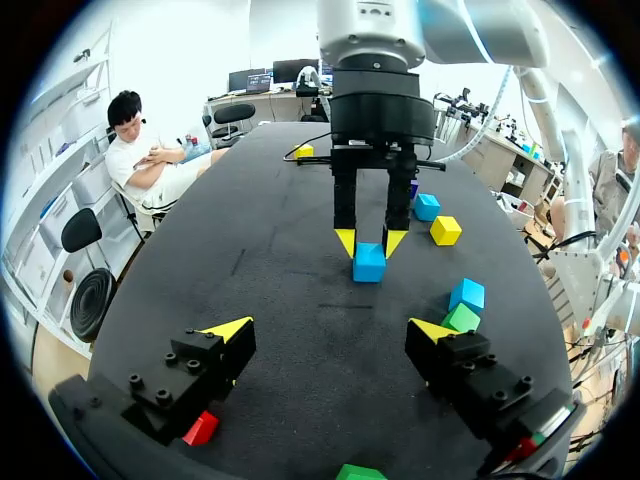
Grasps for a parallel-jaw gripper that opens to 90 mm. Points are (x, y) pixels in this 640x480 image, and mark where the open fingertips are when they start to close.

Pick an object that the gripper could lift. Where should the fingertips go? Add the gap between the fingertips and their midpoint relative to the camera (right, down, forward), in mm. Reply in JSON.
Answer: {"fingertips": [[416, 230], [466, 242]], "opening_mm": 84, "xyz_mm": [162, -12, 270]}

